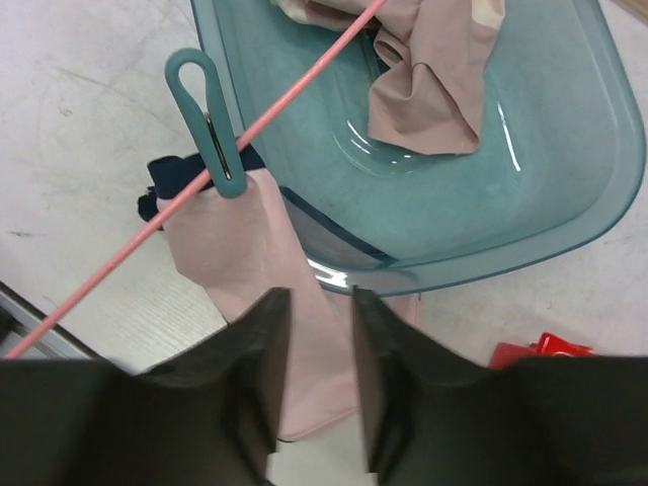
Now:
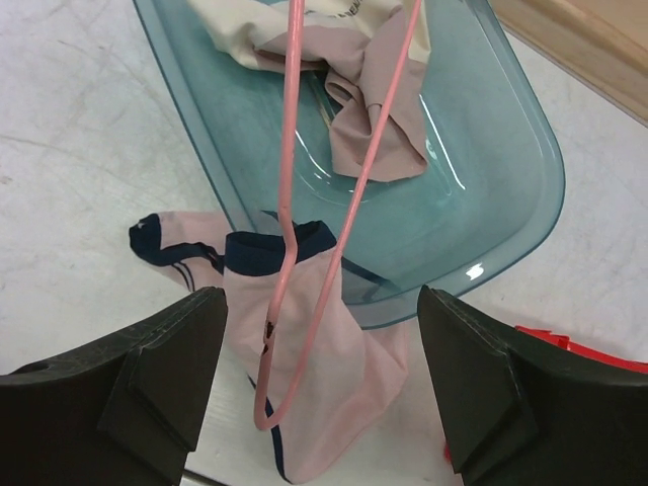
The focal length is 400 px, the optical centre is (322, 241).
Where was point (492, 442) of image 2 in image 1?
on the gripper
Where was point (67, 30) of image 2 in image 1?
out of view
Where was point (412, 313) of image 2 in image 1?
[412, 290]
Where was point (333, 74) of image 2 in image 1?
[383, 32]
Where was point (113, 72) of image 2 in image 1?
[174, 22]
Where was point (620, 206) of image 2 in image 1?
out of view
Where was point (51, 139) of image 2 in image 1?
[110, 79]
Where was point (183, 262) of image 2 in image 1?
hidden
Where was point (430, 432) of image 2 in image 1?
hidden
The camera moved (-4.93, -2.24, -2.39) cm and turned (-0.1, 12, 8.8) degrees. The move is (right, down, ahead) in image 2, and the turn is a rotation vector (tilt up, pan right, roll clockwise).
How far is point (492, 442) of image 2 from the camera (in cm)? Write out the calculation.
Match in image 1: it moves with the camera, so can't triangulate
Depth ≈ 8.7 cm
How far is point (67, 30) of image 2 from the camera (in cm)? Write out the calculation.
Match in image 1: out of view, so can't triangulate
Depth ≈ 32.3 cm
